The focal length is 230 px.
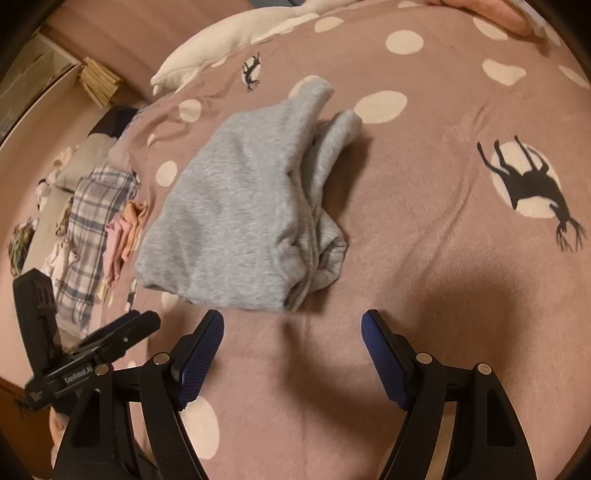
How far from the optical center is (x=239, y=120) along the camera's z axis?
25.0 centimetres

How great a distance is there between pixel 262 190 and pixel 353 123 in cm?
9.1

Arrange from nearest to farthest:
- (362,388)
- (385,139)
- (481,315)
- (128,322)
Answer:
(481,315), (362,388), (128,322), (385,139)

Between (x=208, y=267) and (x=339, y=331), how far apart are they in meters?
0.12

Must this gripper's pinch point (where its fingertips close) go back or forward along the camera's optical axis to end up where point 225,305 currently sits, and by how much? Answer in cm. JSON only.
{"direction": "forward", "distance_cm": 3.7}

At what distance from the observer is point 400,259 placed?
0.436 ft

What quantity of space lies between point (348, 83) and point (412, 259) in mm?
281

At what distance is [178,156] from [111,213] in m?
0.50

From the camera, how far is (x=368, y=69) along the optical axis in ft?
0.81

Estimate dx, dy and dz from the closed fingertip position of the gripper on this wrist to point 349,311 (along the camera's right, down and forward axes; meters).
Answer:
(0.033, 0.000, 0.009)

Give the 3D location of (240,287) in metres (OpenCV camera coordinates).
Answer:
(-0.035, 0.022, 0.145)

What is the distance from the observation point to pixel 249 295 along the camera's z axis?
136 millimetres

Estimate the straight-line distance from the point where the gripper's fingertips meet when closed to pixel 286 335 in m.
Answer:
0.03

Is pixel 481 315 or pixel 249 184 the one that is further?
pixel 249 184

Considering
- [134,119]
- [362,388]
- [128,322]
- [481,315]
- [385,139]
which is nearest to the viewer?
[481,315]

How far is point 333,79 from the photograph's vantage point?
11.09 inches

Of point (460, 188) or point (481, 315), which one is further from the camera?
point (460, 188)

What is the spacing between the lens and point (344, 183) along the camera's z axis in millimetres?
184

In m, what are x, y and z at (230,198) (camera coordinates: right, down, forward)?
(-0.059, -0.050, 0.199)

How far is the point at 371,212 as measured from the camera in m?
0.16

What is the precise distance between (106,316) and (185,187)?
52.2 centimetres

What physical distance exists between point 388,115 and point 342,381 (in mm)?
240

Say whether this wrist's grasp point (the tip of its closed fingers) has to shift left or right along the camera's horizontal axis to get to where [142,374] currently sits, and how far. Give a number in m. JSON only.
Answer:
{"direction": "left", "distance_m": 0.056}

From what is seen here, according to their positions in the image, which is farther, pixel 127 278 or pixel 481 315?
pixel 127 278

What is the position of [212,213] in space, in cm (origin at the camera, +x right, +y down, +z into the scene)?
(-7.6, -3.7, 19.9)

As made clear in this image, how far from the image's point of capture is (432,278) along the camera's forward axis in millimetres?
117

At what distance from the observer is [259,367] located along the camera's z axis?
0.506 feet
